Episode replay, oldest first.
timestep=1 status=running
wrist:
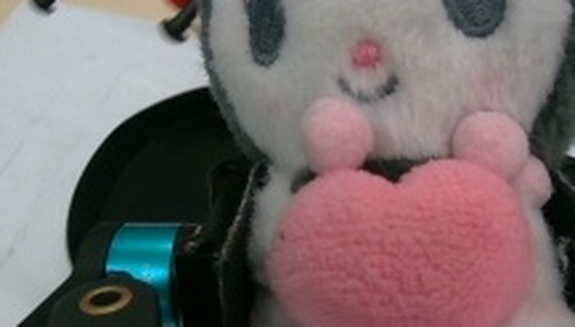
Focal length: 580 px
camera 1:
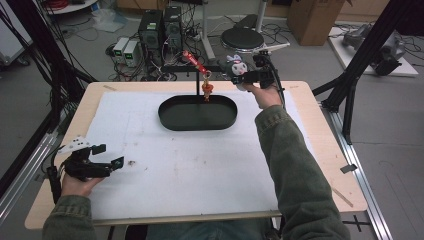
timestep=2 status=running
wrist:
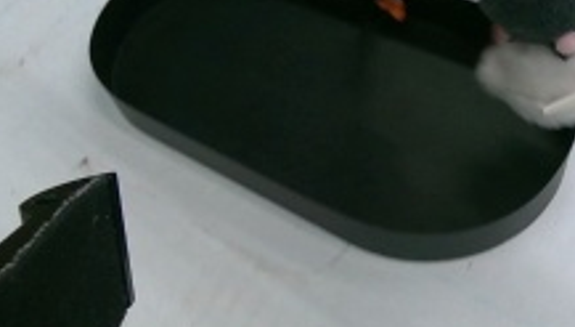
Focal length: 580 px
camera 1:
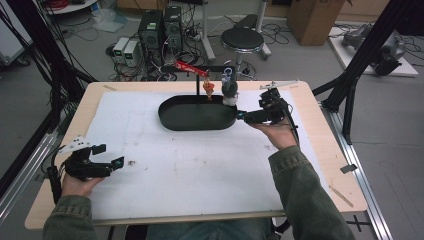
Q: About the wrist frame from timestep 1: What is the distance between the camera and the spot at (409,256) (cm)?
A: 6.3 centimeters
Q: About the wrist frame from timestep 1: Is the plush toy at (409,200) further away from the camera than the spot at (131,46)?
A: no
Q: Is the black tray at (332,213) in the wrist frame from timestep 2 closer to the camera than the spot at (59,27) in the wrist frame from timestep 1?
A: yes
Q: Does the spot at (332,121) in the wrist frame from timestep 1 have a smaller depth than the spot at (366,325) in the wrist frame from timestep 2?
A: yes
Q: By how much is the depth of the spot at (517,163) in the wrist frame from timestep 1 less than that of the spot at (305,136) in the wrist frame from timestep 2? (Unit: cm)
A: 25.3 centimeters
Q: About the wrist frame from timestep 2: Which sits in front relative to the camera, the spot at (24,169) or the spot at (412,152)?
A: the spot at (412,152)
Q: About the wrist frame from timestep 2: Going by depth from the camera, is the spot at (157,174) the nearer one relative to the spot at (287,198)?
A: no
